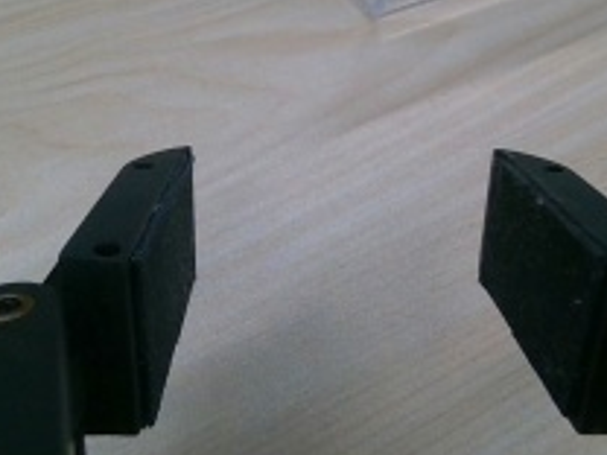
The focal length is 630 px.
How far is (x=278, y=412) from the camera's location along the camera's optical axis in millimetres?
125

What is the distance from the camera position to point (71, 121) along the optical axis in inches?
6.05

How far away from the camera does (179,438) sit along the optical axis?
0.394 ft

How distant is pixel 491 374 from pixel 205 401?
0.192ft

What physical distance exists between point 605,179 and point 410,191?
0.053 metres

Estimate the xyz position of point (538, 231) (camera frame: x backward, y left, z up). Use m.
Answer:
(-0.091, -0.034, -0.001)

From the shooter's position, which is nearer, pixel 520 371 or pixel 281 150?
pixel 520 371

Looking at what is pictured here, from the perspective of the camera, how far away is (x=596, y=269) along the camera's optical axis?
0.252ft

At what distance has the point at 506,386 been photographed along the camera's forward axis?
0.131 meters

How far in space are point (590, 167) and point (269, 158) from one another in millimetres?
83

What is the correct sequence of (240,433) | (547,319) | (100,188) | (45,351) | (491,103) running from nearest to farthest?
(45,351), (547,319), (240,433), (100,188), (491,103)

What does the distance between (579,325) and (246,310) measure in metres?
0.071

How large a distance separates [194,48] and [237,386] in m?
0.093

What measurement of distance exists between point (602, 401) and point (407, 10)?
135 millimetres

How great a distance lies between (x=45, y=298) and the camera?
7.2 cm

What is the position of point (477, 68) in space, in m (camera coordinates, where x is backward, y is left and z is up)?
(-0.177, -0.049, 0.045)

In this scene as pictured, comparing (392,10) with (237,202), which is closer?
(237,202)

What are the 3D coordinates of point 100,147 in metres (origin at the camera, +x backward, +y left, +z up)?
(-0.151, 0.049, 0.019)

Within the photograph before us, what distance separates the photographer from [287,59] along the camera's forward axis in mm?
171

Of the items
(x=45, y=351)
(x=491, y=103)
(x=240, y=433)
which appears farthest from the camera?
(x=491, y=103)

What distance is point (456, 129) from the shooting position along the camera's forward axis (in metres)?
0.165

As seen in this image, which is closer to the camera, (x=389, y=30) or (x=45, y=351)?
(x=45, y=351)

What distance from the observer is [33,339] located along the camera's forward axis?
66mm
